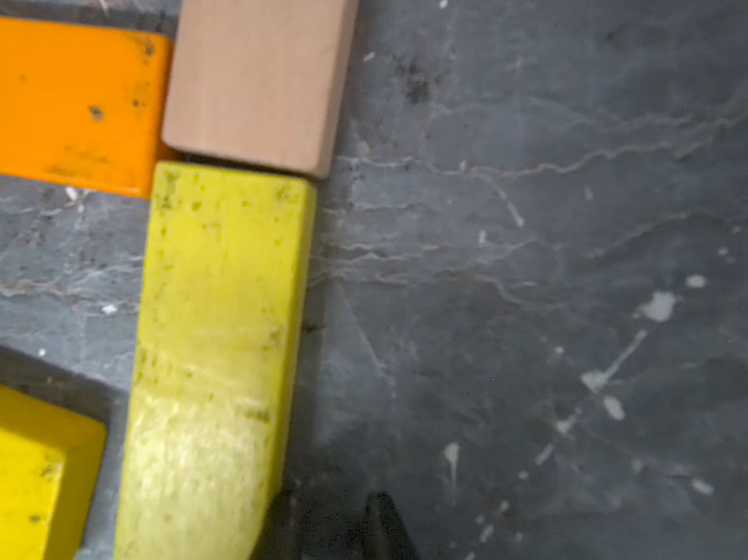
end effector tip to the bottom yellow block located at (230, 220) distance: 0.06 m.
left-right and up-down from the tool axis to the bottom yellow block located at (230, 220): 0.02 m left / 0.05 m up.
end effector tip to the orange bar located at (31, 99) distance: 0.10 m.
